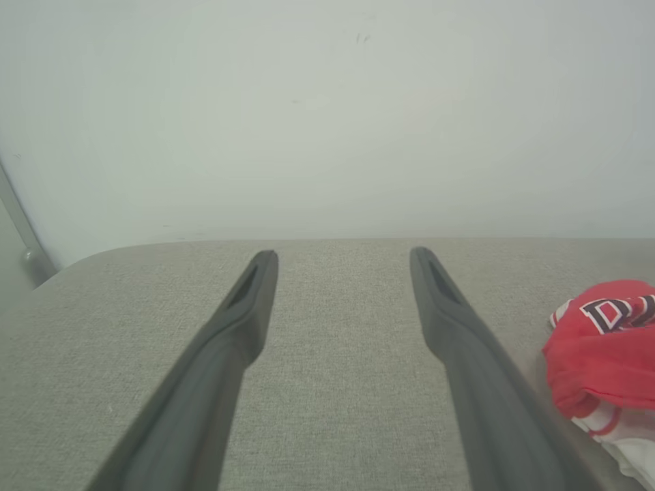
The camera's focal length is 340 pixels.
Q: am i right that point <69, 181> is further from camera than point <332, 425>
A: Yep
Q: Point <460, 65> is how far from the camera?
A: 19.5 inches
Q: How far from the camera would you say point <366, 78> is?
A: 20.4 inches
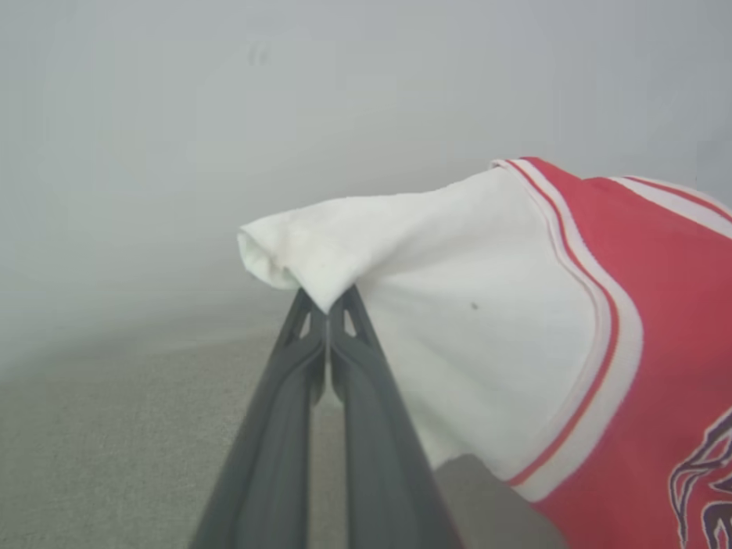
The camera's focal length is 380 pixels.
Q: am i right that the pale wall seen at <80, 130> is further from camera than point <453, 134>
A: Nope
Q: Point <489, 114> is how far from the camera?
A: 18.6 inches
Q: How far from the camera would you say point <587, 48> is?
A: 17.5 inches
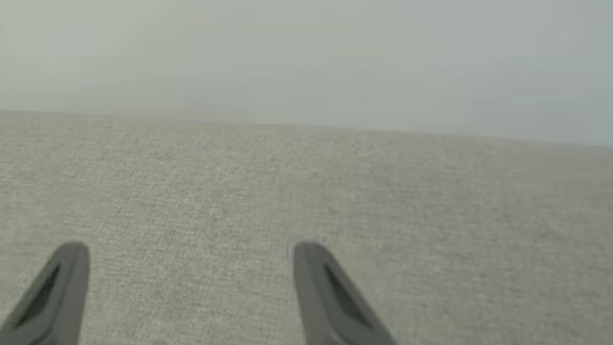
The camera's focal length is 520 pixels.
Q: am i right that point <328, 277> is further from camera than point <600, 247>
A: Nope
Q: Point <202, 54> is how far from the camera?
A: 19.9 inches
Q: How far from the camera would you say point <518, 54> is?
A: 18.8 inches
